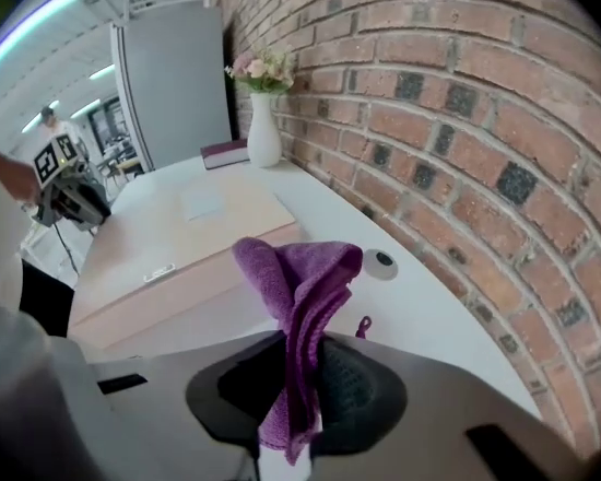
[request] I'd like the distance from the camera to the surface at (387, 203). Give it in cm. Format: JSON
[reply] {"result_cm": 28.9}
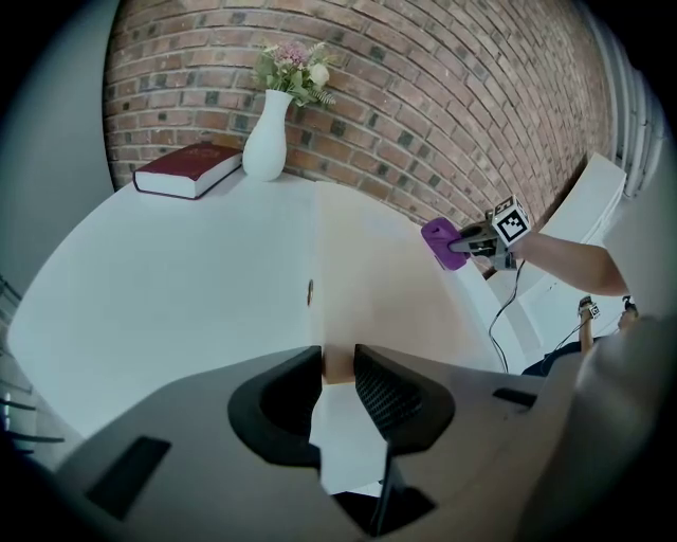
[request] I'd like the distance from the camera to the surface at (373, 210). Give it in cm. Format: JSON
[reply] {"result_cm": 29.8}
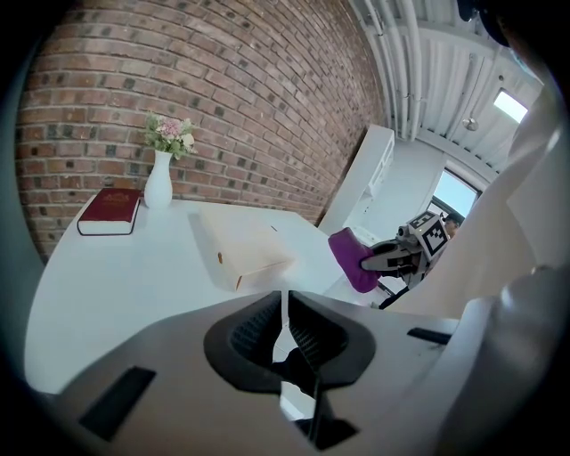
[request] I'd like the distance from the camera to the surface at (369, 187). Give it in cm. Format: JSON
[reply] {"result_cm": 135.8}
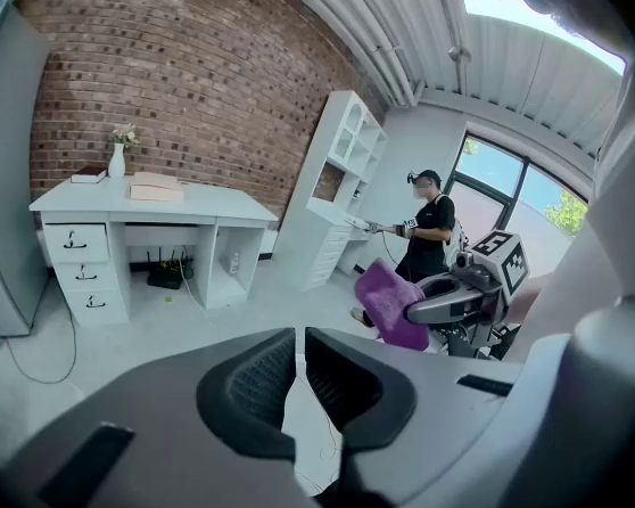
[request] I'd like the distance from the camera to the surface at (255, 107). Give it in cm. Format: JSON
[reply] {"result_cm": 106.2}
